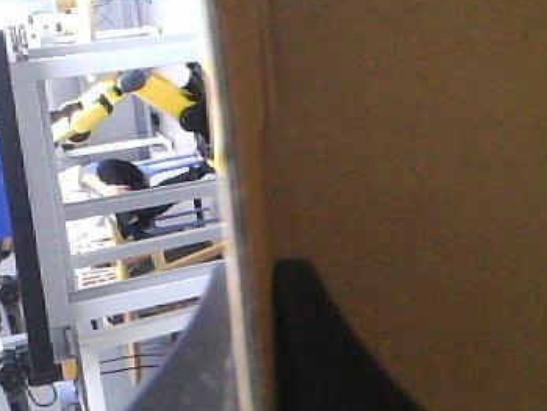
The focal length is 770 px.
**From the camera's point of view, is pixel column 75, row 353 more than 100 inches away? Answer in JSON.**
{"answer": false}

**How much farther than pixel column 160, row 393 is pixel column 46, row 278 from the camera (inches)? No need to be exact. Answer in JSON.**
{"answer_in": 45}

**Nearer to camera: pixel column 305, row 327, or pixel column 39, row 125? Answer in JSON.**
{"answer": "pixel column 305, row 327"}

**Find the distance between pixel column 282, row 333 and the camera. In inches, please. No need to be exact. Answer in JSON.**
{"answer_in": 4}

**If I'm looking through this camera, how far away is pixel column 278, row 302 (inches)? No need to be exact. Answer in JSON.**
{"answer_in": 4}

